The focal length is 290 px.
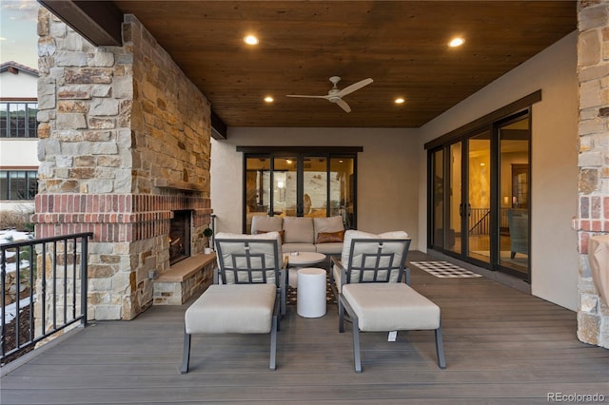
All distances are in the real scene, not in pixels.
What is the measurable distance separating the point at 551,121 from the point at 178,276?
4.85m

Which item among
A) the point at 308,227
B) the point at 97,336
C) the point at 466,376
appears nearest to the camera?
the point at 466,376

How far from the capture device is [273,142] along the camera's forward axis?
7434mm

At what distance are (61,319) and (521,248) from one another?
225 inches

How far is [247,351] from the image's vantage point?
2312 mm

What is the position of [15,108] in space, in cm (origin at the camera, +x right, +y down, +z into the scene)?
(-893, -290, 895)

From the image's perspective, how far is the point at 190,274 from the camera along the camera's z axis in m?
3.63

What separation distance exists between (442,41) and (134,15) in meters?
3.34

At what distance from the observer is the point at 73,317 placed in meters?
2.72

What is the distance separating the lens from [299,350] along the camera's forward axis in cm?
231

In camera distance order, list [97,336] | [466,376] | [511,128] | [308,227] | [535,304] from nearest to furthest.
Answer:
1. [466,376]
2. [97,336]
3. [535,304]
4. [511,128]
5. [308,227]

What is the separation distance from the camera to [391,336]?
97.5 inches

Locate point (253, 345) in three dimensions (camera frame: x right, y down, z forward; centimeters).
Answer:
(-42, 119, 241)

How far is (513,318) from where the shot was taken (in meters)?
2.99

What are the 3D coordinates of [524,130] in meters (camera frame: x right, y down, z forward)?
(3.11, -1.02, 4.09)

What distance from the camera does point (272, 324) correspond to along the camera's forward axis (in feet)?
6.88

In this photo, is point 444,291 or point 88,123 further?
point 444,291

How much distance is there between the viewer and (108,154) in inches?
114

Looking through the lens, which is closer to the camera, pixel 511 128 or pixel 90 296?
pixel 90 296

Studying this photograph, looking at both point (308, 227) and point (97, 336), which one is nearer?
point (97, 336)

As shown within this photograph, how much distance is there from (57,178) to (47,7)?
1492 millimetres

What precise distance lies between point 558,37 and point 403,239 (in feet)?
10.0

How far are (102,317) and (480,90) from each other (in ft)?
20.3
